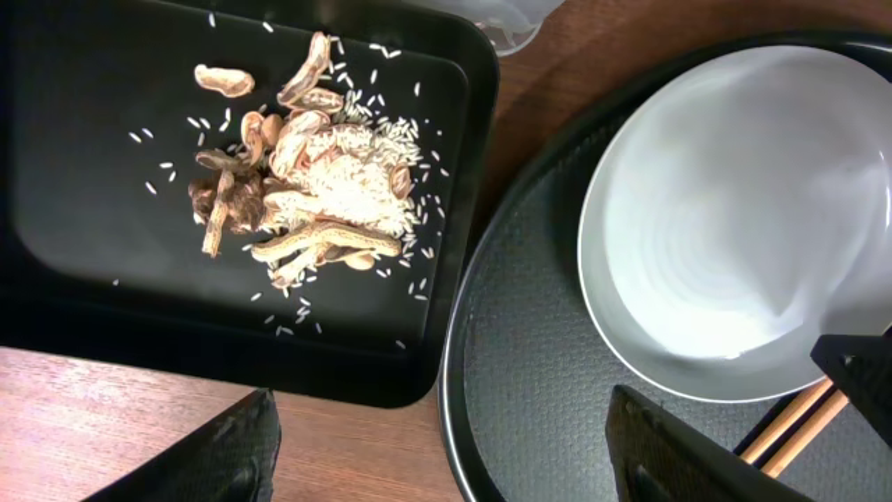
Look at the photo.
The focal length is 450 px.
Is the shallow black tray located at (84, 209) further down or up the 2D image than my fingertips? up
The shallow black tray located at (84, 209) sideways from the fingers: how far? left 19.7 centimetres
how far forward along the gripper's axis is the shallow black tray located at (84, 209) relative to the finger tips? 15.8 centimetres
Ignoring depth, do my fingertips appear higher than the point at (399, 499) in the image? yes
